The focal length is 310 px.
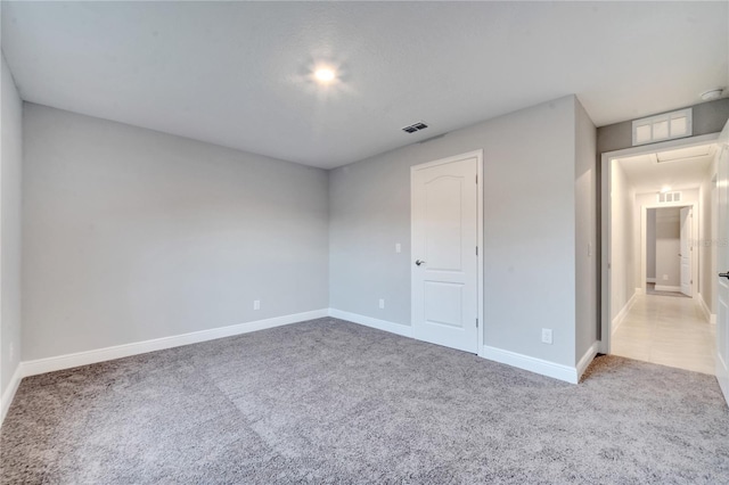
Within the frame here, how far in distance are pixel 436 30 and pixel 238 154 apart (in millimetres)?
3144

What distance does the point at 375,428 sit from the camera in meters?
2.00

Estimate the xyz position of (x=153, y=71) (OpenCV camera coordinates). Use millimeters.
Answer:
(-1561, -1266, 2326)

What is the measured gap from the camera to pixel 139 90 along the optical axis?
261 centimetres

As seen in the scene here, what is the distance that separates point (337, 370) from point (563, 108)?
308cm

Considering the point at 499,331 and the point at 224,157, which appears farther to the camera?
the point at 224,157

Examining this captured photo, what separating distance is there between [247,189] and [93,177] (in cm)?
160

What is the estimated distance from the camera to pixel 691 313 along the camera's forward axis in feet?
17.0

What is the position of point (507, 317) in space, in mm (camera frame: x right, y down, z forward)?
(1405, 733, 3096)

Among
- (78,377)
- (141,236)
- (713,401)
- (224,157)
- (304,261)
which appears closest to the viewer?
(713,401)

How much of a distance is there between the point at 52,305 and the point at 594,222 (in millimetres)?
5344

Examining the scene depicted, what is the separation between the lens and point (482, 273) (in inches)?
129

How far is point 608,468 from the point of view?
164cm

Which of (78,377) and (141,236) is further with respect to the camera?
(141,236)

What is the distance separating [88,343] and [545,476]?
3.93 meters

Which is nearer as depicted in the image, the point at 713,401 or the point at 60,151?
the point at 713,401

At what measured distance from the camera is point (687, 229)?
22.8 ft

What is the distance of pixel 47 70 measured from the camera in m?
2.32

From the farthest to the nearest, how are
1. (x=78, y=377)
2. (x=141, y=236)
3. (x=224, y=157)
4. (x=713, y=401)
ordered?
(x=224, y=157) > (x=141, y=236) > (x=78, y=377) > (x=713, y=401)

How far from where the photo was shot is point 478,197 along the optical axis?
10.9ft

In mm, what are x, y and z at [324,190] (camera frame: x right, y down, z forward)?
(-672, -861, 5230)

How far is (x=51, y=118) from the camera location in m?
2.96

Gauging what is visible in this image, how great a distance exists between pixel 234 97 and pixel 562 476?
11.3ft
